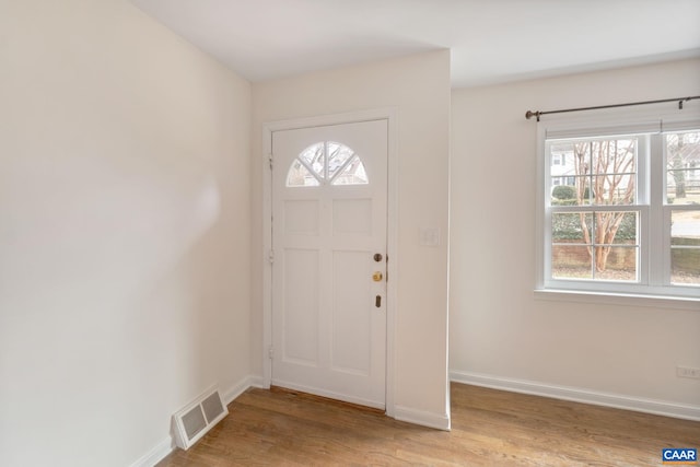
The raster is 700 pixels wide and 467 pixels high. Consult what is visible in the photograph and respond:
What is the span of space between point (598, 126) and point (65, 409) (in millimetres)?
3613

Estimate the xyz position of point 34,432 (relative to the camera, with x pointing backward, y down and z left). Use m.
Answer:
(-1.27, 0.81, 1.29)

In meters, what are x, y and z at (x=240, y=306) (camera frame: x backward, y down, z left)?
(-2.46, 0.58, 0.87)

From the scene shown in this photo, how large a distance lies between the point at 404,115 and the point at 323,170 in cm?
70

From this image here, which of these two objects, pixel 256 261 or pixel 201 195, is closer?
pixel 201 195

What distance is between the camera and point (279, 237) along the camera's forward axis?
2494mm

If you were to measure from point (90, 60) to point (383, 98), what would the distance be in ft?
5.34

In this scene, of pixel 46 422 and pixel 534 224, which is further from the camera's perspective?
pixel 534 224

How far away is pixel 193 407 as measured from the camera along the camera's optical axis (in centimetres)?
198

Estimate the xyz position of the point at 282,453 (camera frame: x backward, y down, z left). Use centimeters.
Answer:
(-180, 128, 39)

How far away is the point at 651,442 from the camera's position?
1898 mm

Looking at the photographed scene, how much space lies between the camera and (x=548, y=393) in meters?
2.43

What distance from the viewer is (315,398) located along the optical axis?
2.37 m

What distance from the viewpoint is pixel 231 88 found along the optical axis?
7.67 feet

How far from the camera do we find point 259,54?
6.93ft

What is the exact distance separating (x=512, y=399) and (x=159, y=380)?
2475 mm

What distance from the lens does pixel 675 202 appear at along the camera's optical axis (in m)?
2.23

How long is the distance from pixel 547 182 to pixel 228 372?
292 cm

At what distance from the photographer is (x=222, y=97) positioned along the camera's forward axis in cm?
225

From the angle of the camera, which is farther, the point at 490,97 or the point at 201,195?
the point at 490,97

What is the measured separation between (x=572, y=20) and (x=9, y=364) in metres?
3.14
